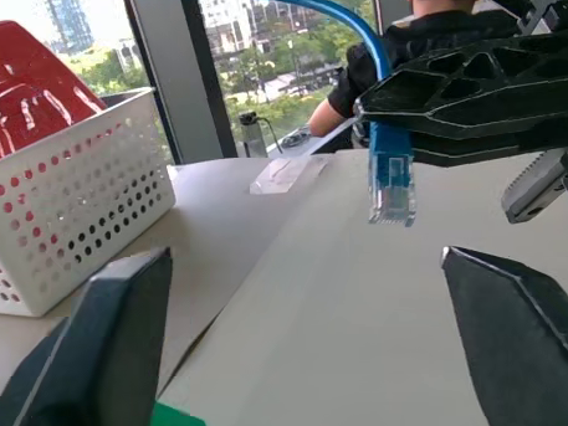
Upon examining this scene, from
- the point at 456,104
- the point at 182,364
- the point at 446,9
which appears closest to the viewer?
the point at 456,104

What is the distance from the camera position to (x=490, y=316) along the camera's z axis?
0.279 ft

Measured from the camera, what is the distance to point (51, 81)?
1.749ft

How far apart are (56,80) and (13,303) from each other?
0.840 ft

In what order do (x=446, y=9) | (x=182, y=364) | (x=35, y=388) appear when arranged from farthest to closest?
(x=446, y=9) → (x=182, y=364) → (x=35, y=388)

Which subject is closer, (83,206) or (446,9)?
(83,206)

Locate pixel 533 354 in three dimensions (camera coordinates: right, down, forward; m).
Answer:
(0.036, 0.021, 0.071)

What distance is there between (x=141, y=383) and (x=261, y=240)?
1.299 ft

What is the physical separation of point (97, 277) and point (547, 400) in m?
0.070

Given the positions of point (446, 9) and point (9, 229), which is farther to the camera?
point (446, 9)

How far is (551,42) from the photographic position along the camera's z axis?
139 millimetres

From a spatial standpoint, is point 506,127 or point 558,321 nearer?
point 558,321

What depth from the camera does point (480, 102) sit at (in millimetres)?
127

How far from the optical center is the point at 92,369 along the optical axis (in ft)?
0.198

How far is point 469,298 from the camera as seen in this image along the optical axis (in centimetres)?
9.5

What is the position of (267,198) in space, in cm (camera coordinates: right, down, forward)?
(-1.9, -1.6, 56.2)

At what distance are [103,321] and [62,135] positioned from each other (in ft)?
1.403

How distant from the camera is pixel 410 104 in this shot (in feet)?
0.433

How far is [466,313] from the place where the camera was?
9.5 centimetres

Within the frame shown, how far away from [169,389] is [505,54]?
27.6 centimetres

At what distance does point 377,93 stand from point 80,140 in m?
0.395

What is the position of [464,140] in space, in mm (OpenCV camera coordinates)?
(51, -20, 140)

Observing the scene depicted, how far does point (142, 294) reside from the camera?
0.077 m
